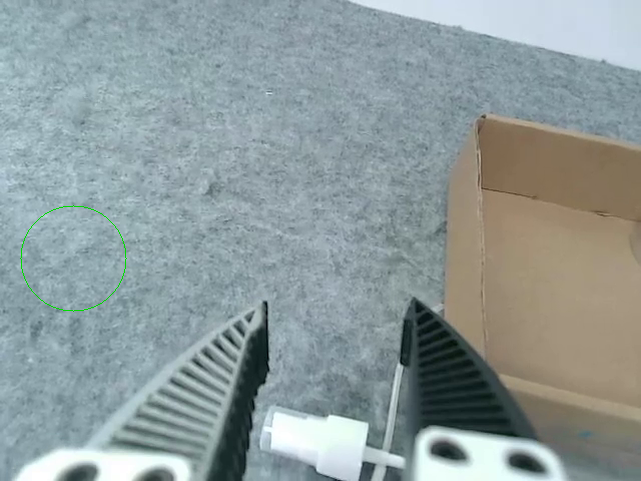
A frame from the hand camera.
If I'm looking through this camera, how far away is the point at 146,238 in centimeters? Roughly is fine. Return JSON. {"value_cm": 30}
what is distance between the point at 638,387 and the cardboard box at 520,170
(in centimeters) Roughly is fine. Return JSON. {"value_cm": 15}
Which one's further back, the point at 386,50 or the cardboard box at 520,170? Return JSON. {"value": "point at 386,50"}
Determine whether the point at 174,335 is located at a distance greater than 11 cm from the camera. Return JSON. {"value": true}
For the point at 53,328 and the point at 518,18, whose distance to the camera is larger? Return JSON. {"value": "point at 518,18"}
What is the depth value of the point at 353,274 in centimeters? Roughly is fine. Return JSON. {"value_cm": 30}
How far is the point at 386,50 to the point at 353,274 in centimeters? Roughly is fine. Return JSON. {"value_cm": 25}
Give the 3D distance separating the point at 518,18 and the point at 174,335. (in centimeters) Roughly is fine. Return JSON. {"value_cm": 45}
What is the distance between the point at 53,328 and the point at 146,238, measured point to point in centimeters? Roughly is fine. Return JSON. {"value_cm": 8}
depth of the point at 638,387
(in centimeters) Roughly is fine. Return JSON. {"value_cm": 27}
